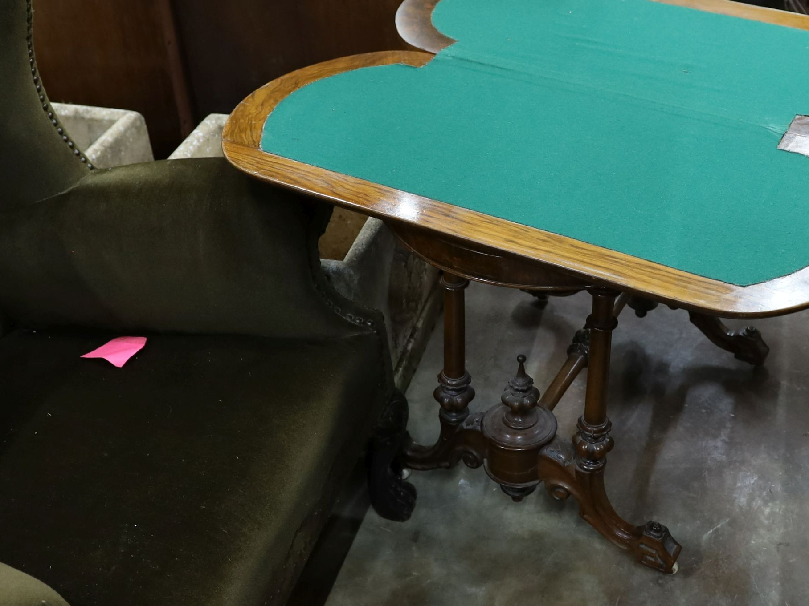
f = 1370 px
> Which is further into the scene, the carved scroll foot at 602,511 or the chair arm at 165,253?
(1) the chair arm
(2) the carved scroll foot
2
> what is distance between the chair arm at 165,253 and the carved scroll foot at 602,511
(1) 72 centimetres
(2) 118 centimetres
1
